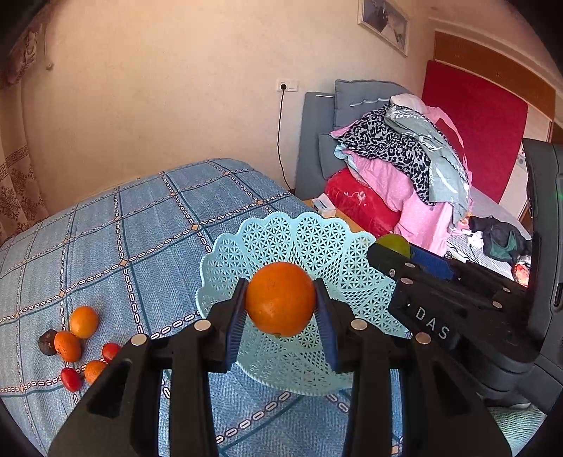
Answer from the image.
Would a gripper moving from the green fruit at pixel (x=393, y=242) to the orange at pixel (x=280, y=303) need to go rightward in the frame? no
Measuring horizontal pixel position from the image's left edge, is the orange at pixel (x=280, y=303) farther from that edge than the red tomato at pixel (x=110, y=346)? yes
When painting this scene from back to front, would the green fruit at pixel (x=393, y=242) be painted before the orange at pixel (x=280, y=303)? yes
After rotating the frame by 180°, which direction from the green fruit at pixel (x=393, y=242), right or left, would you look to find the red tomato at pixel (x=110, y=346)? right
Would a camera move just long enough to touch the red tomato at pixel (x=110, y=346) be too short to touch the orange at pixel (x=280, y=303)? no
